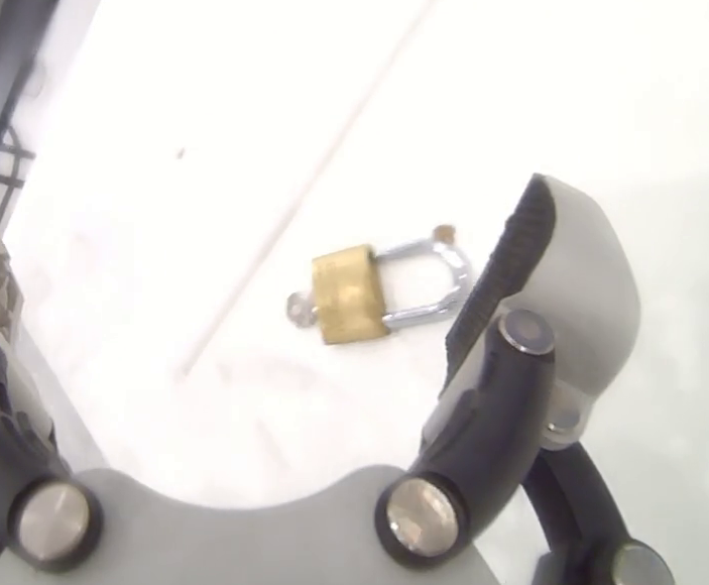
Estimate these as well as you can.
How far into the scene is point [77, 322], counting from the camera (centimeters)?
37.0 centimeters.

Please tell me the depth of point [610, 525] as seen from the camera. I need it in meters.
0.091 meters.

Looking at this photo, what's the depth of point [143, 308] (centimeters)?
33.3 centimeters.

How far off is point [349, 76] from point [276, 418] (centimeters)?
19.3 centimeters.

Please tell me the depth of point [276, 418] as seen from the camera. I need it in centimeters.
27.5 centimeters.

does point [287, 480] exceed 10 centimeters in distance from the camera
Yes.

